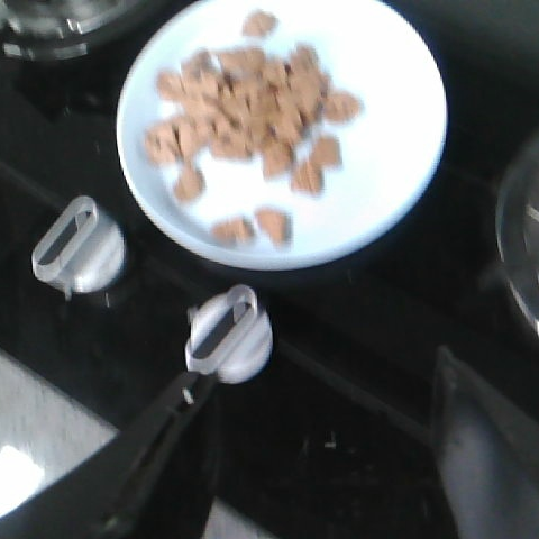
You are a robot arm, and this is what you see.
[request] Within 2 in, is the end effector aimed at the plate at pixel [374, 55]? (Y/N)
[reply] N
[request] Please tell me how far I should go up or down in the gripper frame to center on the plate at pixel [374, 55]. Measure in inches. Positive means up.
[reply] 2.6
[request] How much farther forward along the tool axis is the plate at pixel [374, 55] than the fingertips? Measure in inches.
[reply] 10.4
